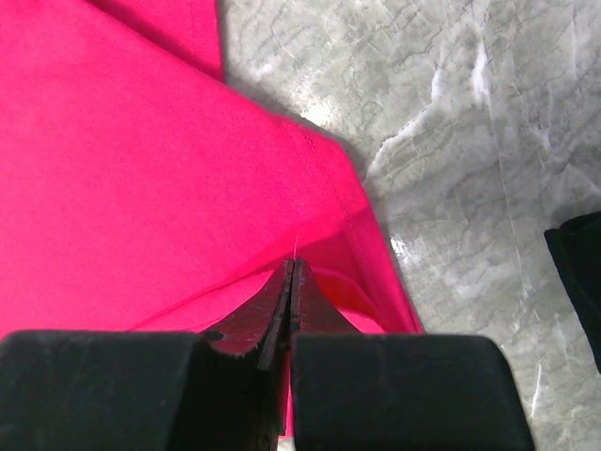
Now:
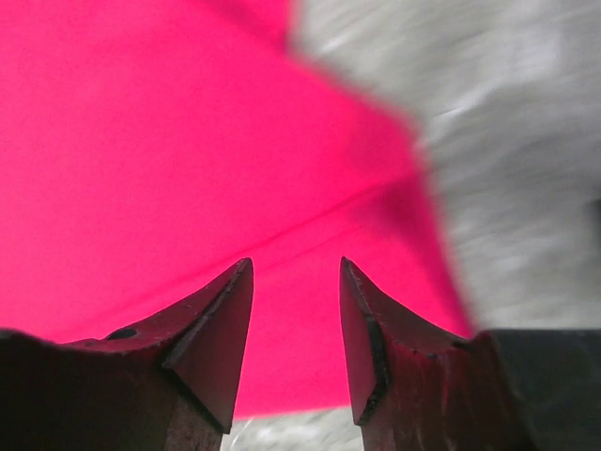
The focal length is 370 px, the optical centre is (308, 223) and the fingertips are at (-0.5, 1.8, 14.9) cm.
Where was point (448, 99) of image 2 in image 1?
[395, 122]
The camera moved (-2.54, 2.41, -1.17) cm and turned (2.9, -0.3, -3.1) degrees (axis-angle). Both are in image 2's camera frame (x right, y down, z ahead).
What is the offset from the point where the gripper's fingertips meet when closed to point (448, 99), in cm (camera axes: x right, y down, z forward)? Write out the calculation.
Same point in image 1: (395, 122)
Lens distortion: small
With the camera's turn undone = (395, 122) rotated by (-2.9, 0.3, 3.1) degrees = (401, 147)
Shift in y = 147 - 99 = 48 px
Pixels from centre = 147 - 223 = -76 px
Depth = (focal length · move down - pixels from centre · move ahead) / shift = (370 · 2.41 - (-76) · (-1.17)) / 48 = (891.7 - 88.92) / 48 = 802.78 / 48 = 16.7 cm
Right of the camera = (x - centre x) · depth / focal length = (448 - 308) · 16.7 / 370 = 6.3 cm
Down from the camera = (y - centre y) · depth / focal length = (99 - 223) · 16.7 / 370 = -5.6 cm
Offset = (right, down, depth) - fingertips = (6.3, -5.6, 16.7) - (-0.5, 1.8, 14.9) = (6.8, -7.4, 1.8) cm
Between the fingers? no
